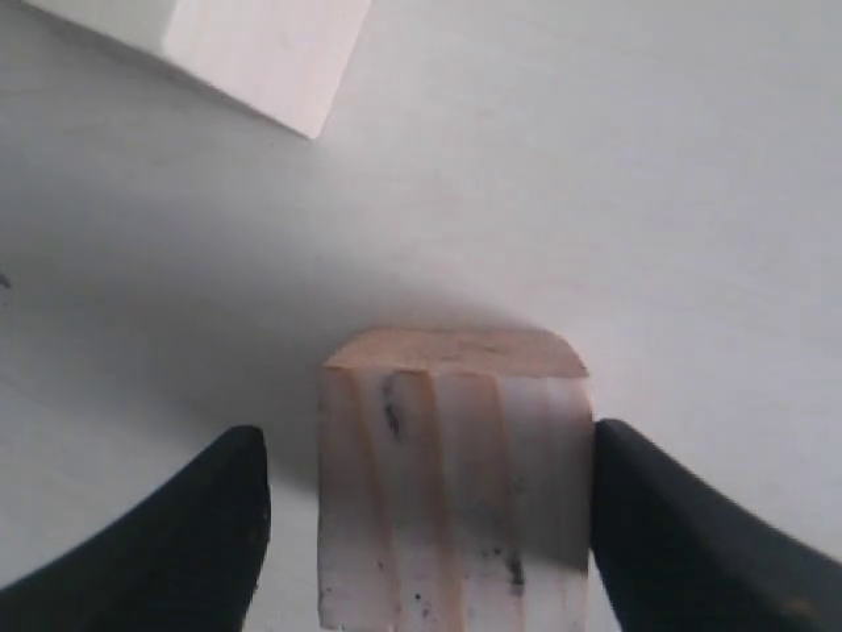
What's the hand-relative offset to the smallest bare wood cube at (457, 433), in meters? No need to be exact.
right: 0.01 metres / up: 0.01 metres / back: 0.00 metres

